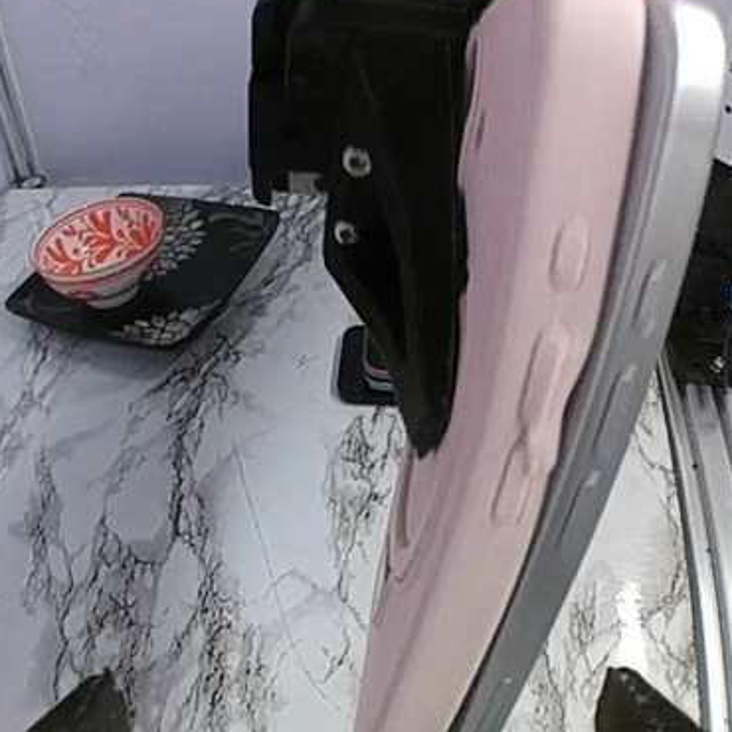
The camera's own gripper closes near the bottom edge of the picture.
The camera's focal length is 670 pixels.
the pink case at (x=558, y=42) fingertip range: 10 cm.
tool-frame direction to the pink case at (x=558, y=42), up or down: Up.
